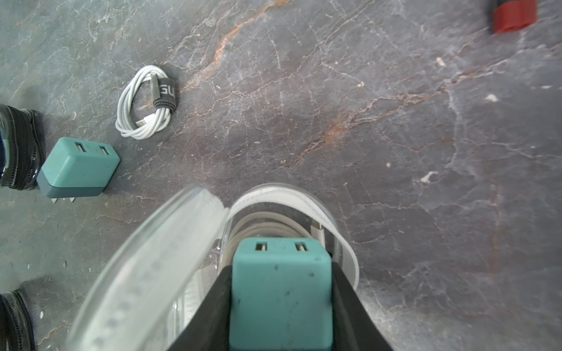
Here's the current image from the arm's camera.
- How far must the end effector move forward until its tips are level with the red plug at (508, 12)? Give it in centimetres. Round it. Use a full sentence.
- In the gripper's forward direction, the gap from the tips to the red plug at (508, 12) measures 5 centimeters.
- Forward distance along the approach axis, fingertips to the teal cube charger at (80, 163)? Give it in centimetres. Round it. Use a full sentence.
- The remaining forward travel before the fingers are even with the teal cube charger at (80, 163) is 9 centimeters.
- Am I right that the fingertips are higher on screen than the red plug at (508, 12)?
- No.
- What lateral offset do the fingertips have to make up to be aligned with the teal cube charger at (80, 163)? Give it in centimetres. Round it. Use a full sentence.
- Seen from the wrist camera, the teal cube charger at (80, 163) is offset from the fingertips by 17 centimeters to the left.
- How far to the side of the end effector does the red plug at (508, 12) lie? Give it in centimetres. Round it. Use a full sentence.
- Laterally, the red plug at (508, 12) lies away from the gripper tips by 11 centimeters to the right.
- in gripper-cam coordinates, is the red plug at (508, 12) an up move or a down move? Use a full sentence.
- In this camera frame, the fingers aim at the red plug at (508, 12) once they move up.
